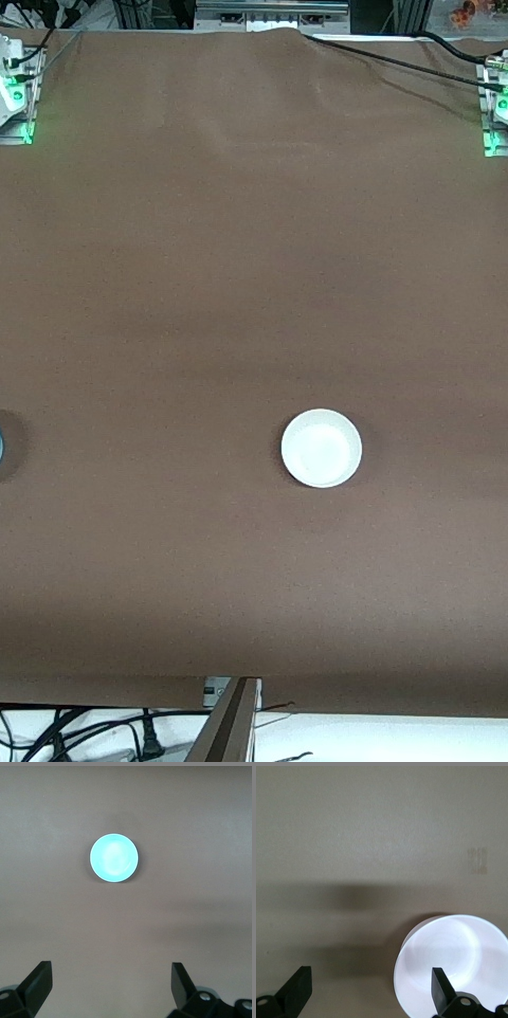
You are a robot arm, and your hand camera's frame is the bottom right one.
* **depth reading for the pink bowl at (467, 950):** 234 millimeters.
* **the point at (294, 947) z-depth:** 232 millimeters.
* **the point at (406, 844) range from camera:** 220 millimeters.
